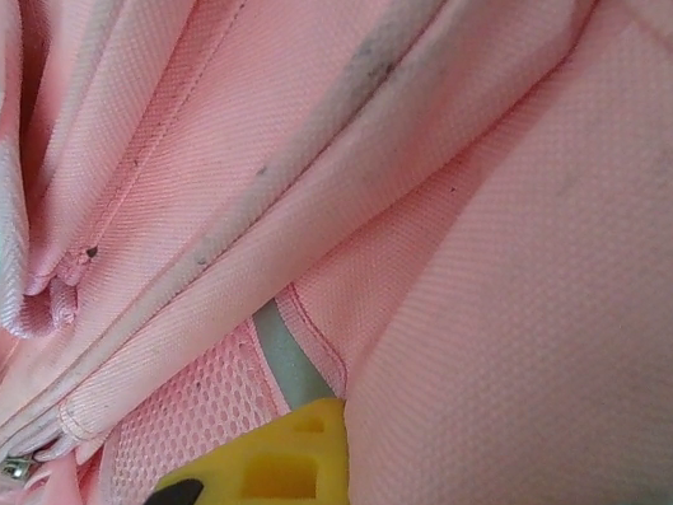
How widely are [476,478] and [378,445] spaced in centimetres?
1.3

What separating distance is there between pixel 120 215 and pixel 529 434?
10.4 cm

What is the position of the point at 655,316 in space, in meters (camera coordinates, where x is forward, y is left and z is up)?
(0.054, -0.036, -0.007)

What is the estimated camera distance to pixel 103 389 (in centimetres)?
13.2

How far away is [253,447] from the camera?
0.074 meters

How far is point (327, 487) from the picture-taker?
6.4cm

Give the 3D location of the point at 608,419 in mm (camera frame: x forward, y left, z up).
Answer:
(54, -30, -18)

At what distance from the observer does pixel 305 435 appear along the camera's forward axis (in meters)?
0.078

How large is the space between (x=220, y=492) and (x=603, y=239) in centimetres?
5.5

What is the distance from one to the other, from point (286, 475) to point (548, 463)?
37 millimetres

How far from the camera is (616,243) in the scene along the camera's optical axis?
0.181 ft

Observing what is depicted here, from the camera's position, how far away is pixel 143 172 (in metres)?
0.117

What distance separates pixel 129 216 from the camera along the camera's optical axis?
0.120 meters

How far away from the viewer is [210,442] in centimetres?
12.0

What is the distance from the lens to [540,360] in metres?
0.055

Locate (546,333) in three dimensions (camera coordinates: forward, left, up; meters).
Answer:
(0.055, -0.024, -0.009)

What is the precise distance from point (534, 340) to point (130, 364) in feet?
0.336
